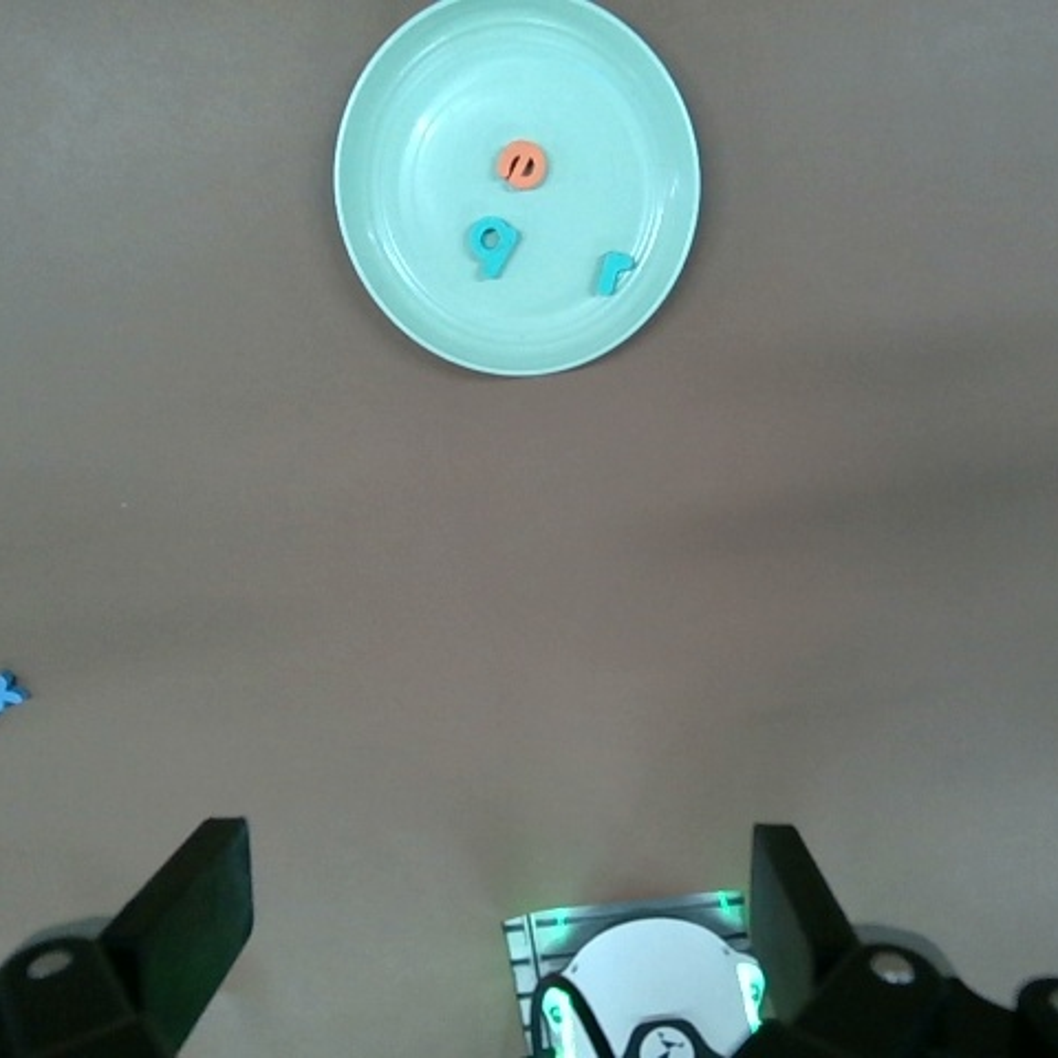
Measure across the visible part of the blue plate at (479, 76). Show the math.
True span ≈ 19.8 cm
Opposite edges: (336, 187), (699, 187)
Span in pixels = 699 - 336 = 363 px
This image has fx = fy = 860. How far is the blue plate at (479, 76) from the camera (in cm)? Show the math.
Distance = focal length · true span / span in pixels = 860 · 19.8 / 363 = 46.9 cm
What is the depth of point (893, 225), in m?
0.497
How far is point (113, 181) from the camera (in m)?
0.476
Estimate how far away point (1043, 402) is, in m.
0.538
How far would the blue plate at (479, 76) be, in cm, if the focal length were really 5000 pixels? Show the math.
Distance = focal length · true span / span in pixels = 5000 · 19.8 / 363 = 272.7 cm
